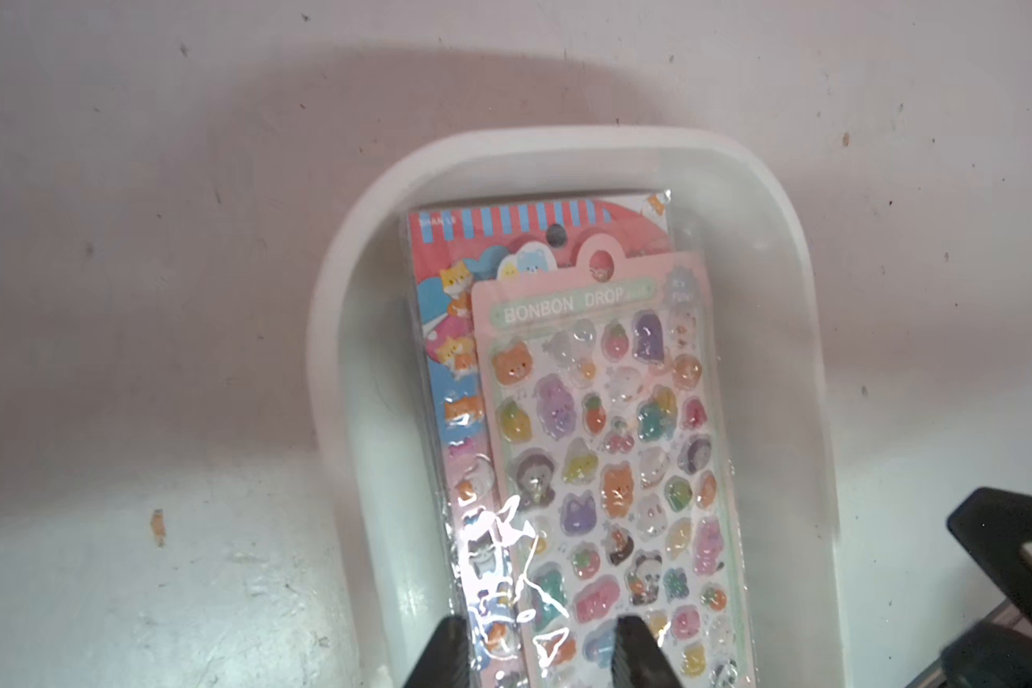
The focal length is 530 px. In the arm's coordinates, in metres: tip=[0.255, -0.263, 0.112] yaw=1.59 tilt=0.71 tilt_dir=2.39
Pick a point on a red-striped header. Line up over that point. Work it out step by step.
Red-striped header: at (517, 224)
Spot straight below the gripper: (391, 518)
Offset right in the image: about 0.027 m
Offset up in the image: about 0.087 m
Image right, in the arm's axes = (cos(yaw), sin(yaw)) = (cos(1.59), sin(1.59)) = (-0.019, 1.000)
Image up, in the arm's axes = (-sin(yaw), cos(yaw)) = (-1.000, -0.019)
Move = offset right * image right + offset up * image up = 0.027 * (-0.019, 1.000) + 0.087 * (-1.000, -0.019) = (-0.088, 0.025) m
Target = tip + move = (0.255, -0.263) + (-0.088, 0.025) = (0.167, -0.238) m
Distance to move = sqrt((-0.088)^2 + 0.025^2) = 0.091 m
Already lined up (within 0.02 m)? 0.091 >= 0.02, so no
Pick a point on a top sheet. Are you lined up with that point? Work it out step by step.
Top sheet: at (605, 459)
Spot straight below the gripper: (391, 518)
Offset right in the image: about 0.063 m
Offset up in the image: about 0.017 m
Image right, in the arm's axes = (cos(yaw), sin(yaw)) = (cos(1.59), sin(1.59)) = (-0.019, 1.000)
Image up, in the arm's axes = (-sin(yaw), cos(yaw)) = (-1.000, -0.019)
Move = offset right * image right + offset up * image up = 0.063 * (-0.019, 1.000) + 0.017 * (-1.000, -0.019) = (-0.018, 0.063) m
Target = tip + move = (0.255, -0.263) + (-0.018, 0.063) = (0.237, -0.200) m
Distance to move = sqrt((-0.018)^2 + 0.063^2) = 0.066 m
Lined up (within 0.02 m)? 0.066 >= 0.02, so no
